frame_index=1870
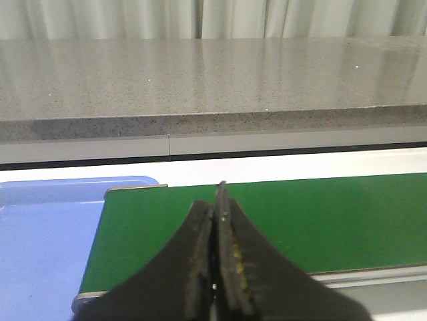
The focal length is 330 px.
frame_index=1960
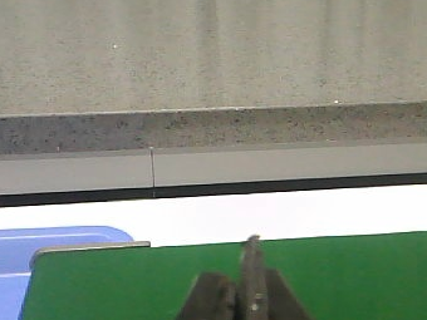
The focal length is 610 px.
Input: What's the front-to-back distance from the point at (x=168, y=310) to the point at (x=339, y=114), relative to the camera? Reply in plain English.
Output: Measured from the camera, the point at (x=339, y=114) sits behind the point at (x=168, y=310) by 8.4 inches.
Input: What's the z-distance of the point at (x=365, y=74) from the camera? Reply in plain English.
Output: In camera coordinates, the point at (x=365, y=74) has a depth of 26.1 inches.
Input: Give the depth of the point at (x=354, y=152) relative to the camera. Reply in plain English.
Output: The point at (x=354, y=152) is at a depth of 23.8 inches.
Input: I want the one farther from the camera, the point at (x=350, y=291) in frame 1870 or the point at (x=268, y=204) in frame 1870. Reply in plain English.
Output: Given the point at (x=350, y=291) in frame 1870 and the point at (x=268, y=204) in frame 1870, the farther one from the lens is the point at (x=268, y=204) in frame 1870.
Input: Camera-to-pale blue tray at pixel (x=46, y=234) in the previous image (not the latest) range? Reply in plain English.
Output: The range from the camera to the pale blue tray at pixel (x=46, y=234) in the previous image (not the latest) is 17.2 inches.
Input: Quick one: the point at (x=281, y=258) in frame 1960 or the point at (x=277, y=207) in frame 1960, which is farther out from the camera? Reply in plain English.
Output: Depth comparison of the point at (x=277, y=207) in frame 1960 and the point at (x=281, y=258) in frame 1960: the farther is the point at (x=277, y=207) in frame 1960.
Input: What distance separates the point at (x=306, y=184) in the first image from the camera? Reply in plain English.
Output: The distance from the camera to the point at (x=306, y=184) in the first image is 16.9 inches.
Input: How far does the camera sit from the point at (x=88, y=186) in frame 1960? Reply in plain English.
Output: The point at (x=88, y=186) in frame 1960 has a depth from the camera of 23.6 inches.
